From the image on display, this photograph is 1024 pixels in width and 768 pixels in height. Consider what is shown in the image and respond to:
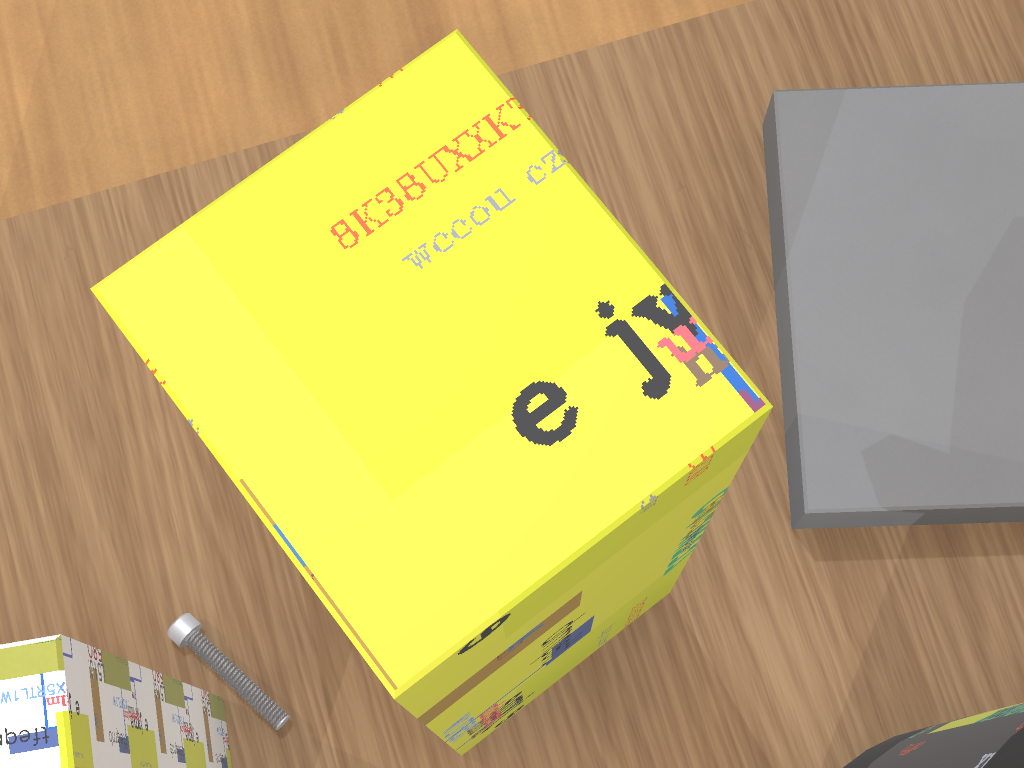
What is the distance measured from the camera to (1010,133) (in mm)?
433

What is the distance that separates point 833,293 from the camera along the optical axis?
0.423 meters

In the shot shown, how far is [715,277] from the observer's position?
450 mm

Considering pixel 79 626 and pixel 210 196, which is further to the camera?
pixel 210 196

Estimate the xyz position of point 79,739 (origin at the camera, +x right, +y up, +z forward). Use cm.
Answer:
(-7.2, -5.9, 28.1)

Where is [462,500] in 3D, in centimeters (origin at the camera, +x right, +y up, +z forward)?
(-0.7, -1.6, 23.3)

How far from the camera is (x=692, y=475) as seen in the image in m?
0.242

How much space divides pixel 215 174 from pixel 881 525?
20.0 centimetres

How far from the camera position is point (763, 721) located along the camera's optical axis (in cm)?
42.1

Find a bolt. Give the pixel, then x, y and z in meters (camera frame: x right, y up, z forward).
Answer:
(225, 668), at (-0.071, -0.071, 0.420)

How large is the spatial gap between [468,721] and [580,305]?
13.2 centimetres

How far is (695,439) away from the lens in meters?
0.235

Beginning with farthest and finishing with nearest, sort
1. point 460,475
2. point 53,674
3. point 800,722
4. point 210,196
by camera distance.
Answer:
point 210,196 → point 800,722 → point 53,674 → point 460,475

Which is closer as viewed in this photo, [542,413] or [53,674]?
[542,413]

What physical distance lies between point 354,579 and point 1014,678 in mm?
246

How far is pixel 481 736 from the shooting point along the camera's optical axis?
408mm

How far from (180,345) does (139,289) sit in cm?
1.0

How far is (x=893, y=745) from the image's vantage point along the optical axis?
0.383 m
